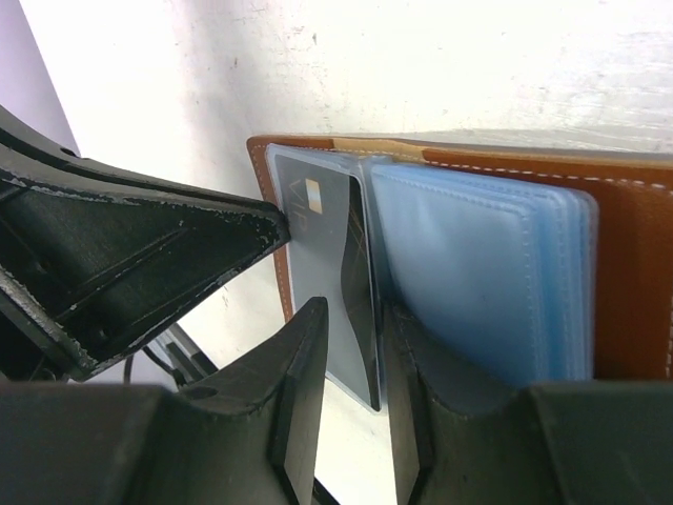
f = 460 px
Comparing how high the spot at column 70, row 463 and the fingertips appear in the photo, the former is lower.
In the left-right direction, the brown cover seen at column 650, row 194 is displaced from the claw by 5.2cm right.
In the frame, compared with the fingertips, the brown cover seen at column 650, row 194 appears higher.
